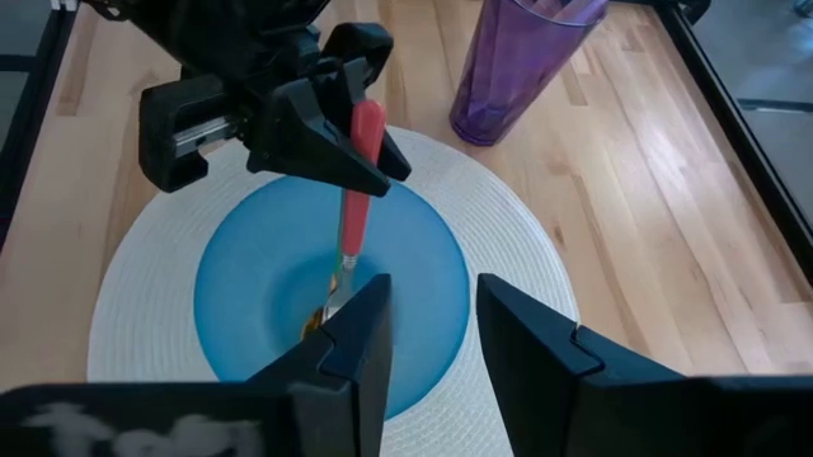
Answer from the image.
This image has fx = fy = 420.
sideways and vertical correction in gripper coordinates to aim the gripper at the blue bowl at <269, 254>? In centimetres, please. 10.9 centimetres left, 6.9 centimetres down.
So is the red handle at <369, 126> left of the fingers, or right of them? Left.
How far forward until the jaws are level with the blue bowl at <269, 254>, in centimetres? About 17.8 centimetres.
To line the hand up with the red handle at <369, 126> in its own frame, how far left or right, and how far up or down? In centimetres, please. 3.1 centimetres left, 2.7 centimetres up.
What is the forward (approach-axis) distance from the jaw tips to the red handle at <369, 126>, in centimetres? About 14.1 centimetres.
